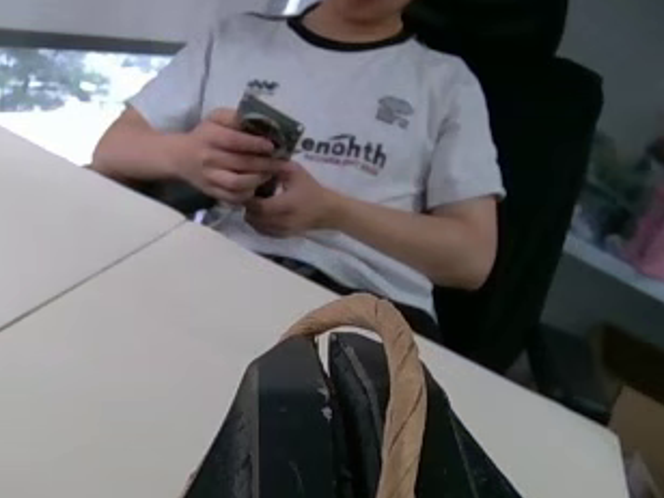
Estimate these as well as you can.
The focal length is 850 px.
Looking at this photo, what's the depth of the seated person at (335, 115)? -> 45.4 inches
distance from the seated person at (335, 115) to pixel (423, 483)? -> 43.4 inches
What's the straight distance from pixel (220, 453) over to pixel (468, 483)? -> 0.8 inches
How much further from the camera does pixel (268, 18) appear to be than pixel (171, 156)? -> 8.4 inches
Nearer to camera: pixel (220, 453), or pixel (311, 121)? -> Pixel (220, 453)
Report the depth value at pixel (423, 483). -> 2.7 inches
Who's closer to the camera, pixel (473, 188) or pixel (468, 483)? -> Pixel (468, 483)
